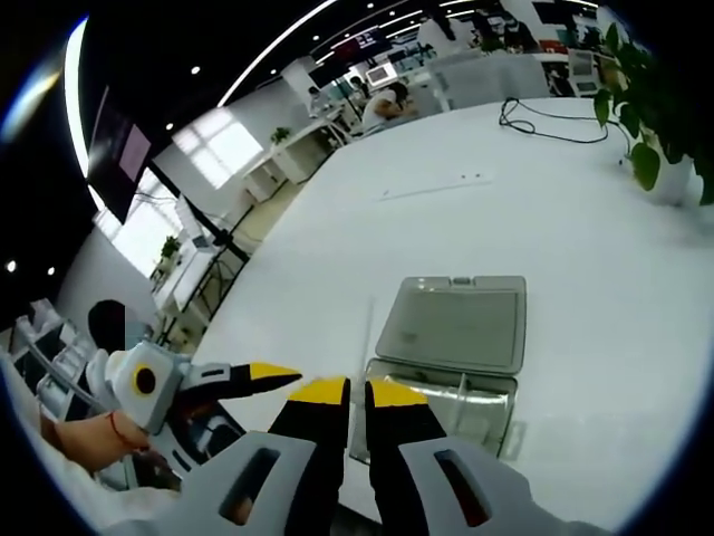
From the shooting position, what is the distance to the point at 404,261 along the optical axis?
1.244 ft

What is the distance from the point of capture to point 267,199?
4.442 m

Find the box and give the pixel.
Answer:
[446, 385]

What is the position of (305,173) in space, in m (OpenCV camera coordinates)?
(-0.883, -1.667, 3.633)

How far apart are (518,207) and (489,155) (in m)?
0.210

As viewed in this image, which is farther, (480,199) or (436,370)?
(480,199)

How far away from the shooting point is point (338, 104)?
291.6 cm

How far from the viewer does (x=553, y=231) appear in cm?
25.2

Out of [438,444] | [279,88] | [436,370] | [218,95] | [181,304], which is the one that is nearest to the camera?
[438,444]

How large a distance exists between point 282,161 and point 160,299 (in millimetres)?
2897

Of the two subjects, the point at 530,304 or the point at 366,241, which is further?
the point at 366,241

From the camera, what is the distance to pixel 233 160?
4214 millimetres

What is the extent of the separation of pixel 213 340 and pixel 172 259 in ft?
8.748

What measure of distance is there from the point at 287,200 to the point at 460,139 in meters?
3.518

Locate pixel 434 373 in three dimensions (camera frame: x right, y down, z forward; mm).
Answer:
(79, 103, 219)

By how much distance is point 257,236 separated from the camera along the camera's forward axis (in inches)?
130.77

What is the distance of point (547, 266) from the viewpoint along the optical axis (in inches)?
9.23

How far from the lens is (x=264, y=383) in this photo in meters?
0.185
